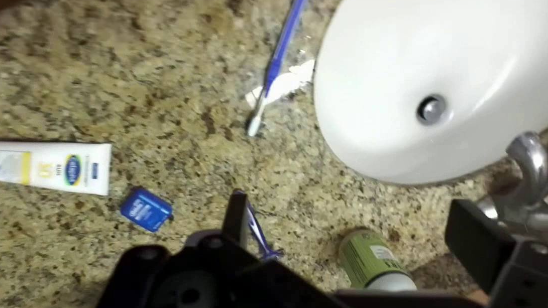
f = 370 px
Would a 0.1 meters slot accommodate the small blue box widthwise?
Answer:
Yes
Farther one, the white tube or the sink?
Answer:
The sink
Tell which is farther away: the razor or the toothbrush.
Answer:
The razor
